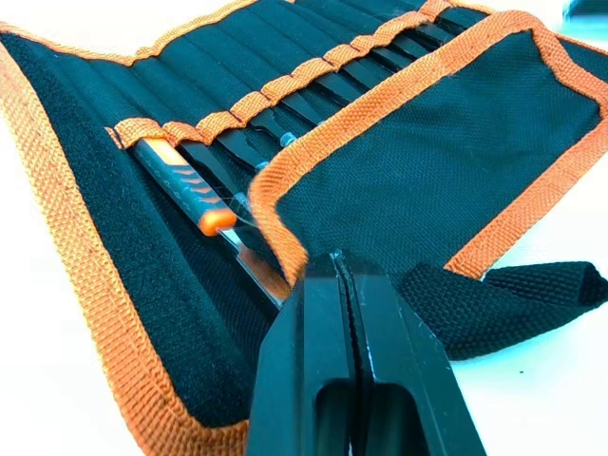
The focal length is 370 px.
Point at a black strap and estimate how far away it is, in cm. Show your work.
Position in the image: (503, 294)
Endpoints: (500, 269), (500, 350)
Size in the image = 350 - 269 = 81 px
Real size ~ 2.1 cm
Distance = focal length * real size / size in the image = 370 * 2.1 / 81 = 9.6 cm
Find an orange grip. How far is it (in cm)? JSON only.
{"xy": [180, 180], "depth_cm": 11.5}
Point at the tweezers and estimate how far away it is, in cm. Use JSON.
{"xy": [328, 81], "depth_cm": 14.4}
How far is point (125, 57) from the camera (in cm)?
16.5
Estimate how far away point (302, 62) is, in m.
0.15
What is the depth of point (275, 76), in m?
0.15
